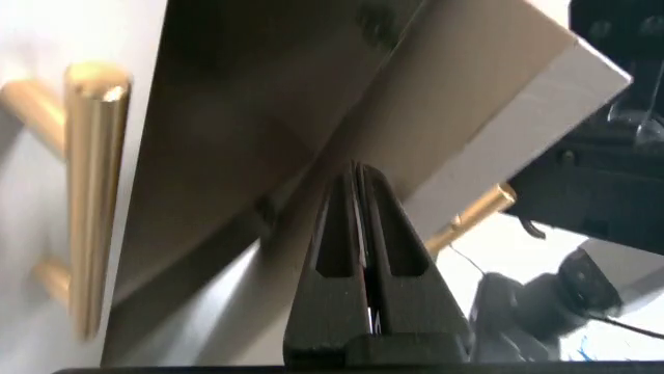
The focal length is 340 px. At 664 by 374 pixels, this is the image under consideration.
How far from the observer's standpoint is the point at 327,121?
461 mm

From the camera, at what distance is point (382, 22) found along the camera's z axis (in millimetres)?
415

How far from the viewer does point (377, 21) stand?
0.42 m
